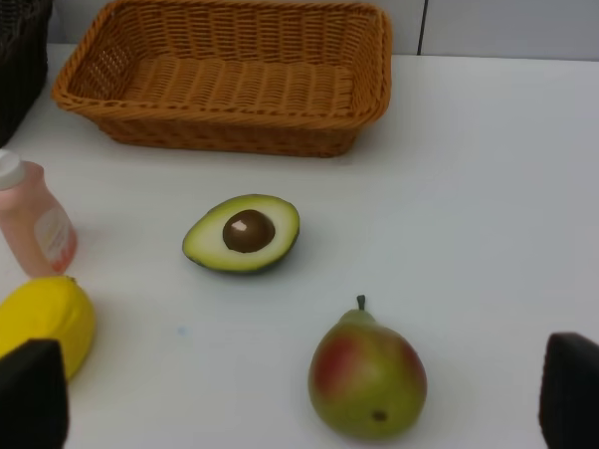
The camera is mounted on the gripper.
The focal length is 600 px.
How much more must the gripper move forward for its fingers to be level with the green-red pear near (369, 378), in centimetres?
Answer:
18.5 cm
Which side would I find the green-red pear near (369, 378) on relative to my fingers, left or right?
Answer:
right
Do the fingers need to come up or go down in the wrist cam's view to aim at the green-red pear near (369, 378)?
Answer:
down
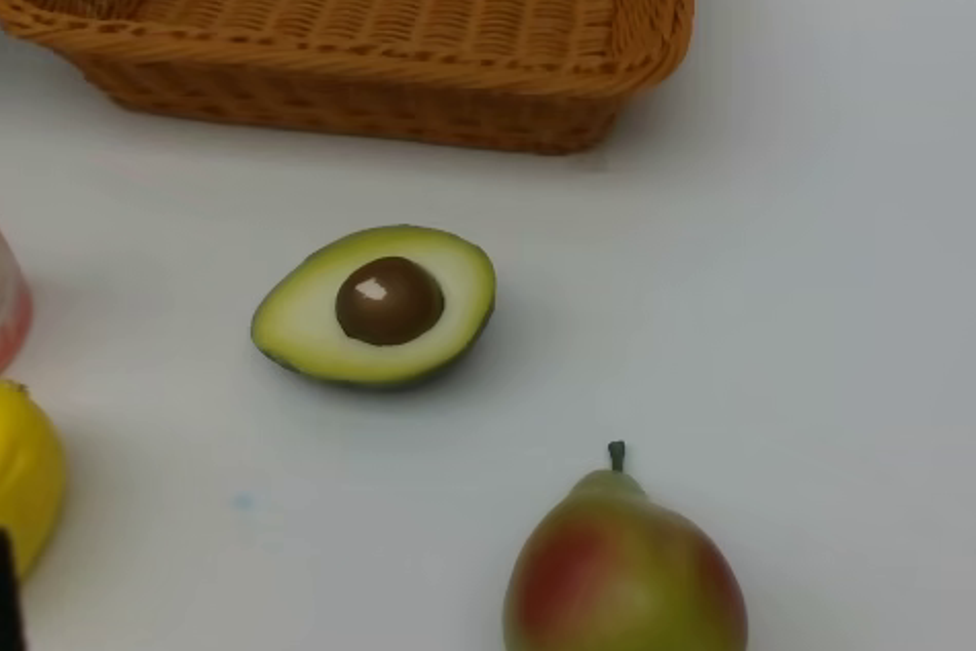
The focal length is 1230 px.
How much more must the gripper move forward for its fingers to be level with the pear near (623, 610), in centimetres?
Answer:
18.5 cm
Which side would I find the halved avocado near (374, 307) on relative to my fingers, left or right?
Answer:
left
Do the fingers need to come up or go down in the wrist cam's view to aim at the pear near (623, 610)?
Answer:
down
